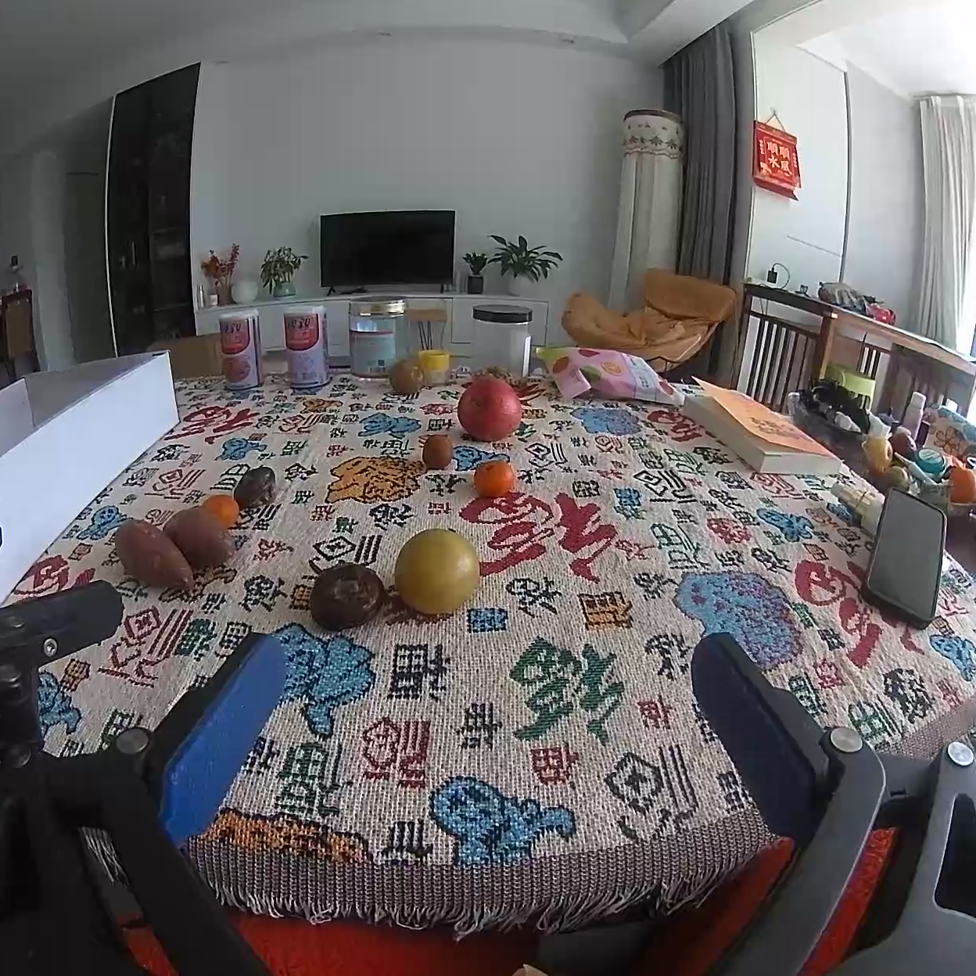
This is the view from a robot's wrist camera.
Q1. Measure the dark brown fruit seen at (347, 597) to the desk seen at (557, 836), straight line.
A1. Approximately 0.170 metres

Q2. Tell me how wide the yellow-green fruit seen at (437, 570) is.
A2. Approximately 0.050 metres

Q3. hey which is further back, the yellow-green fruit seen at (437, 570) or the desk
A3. The yellow-green fruit

